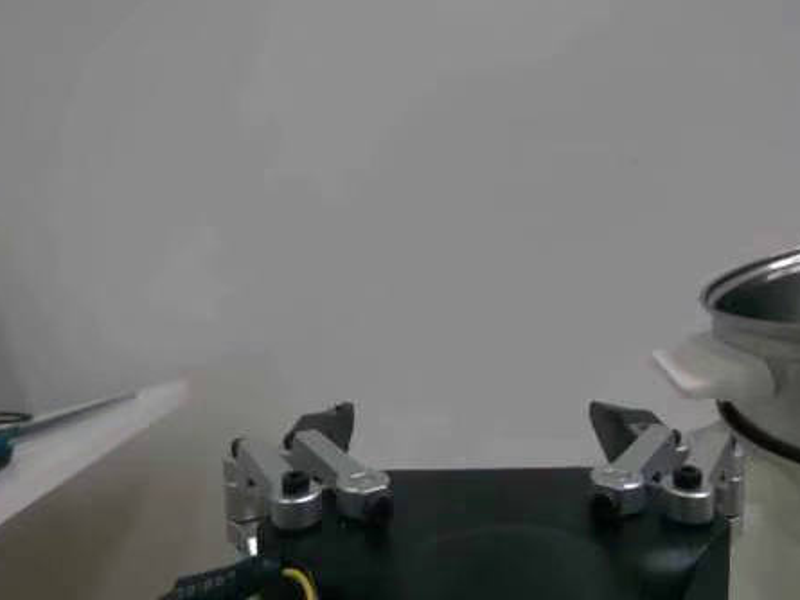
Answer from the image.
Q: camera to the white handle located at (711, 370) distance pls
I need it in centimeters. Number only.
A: 31.1
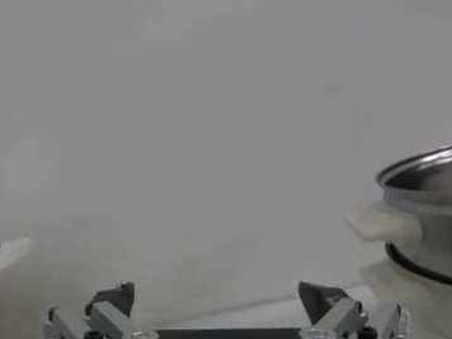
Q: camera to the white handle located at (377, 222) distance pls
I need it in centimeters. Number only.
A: 34.1
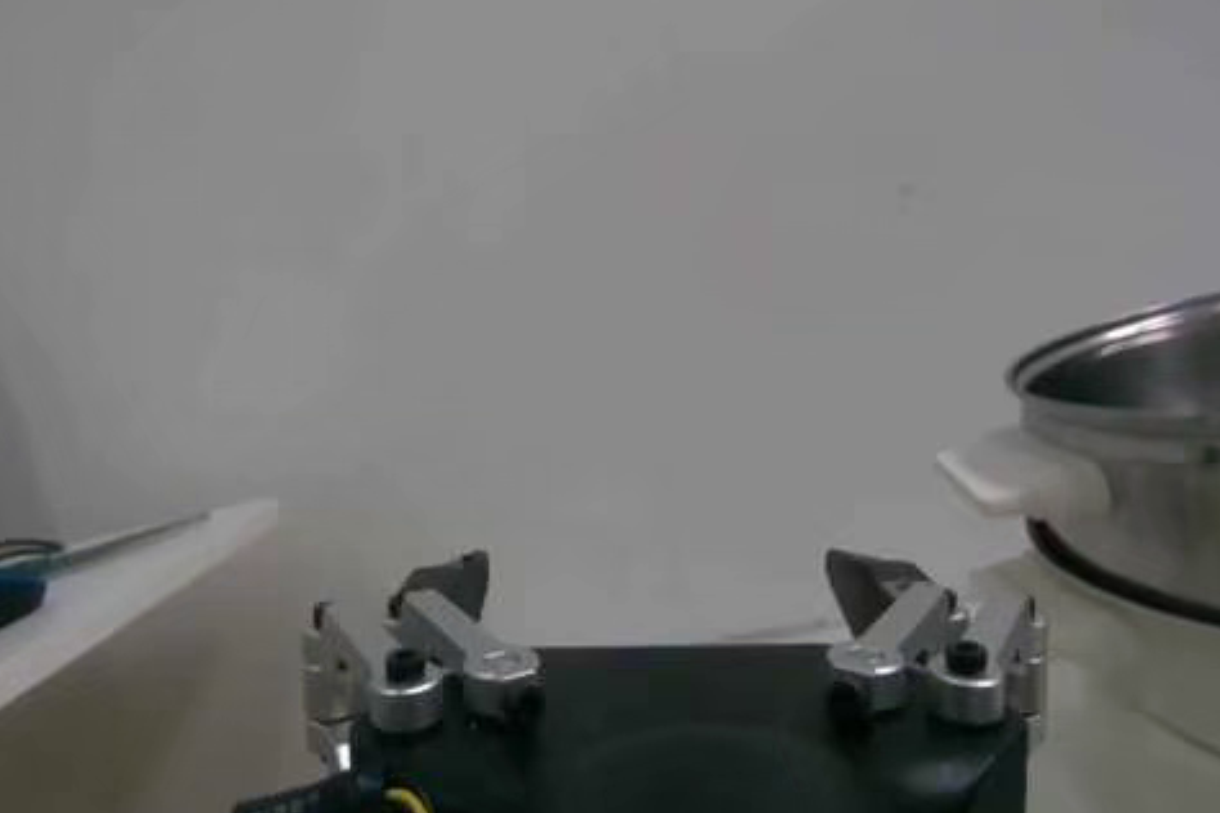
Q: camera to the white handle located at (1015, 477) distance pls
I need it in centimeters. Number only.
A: 32.2
